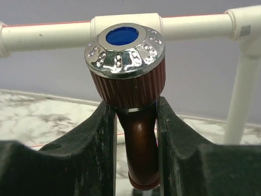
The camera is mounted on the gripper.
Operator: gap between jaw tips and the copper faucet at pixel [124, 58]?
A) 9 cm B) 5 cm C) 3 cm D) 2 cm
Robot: B) 5 cm
